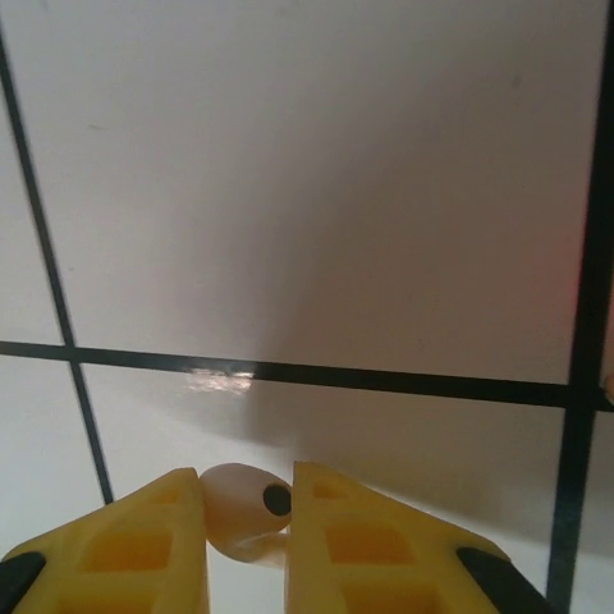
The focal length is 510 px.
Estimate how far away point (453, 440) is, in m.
0.086
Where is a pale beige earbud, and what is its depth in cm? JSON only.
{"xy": [248, 502], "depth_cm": 8.3}
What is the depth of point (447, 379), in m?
0.083
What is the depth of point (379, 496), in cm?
7.6
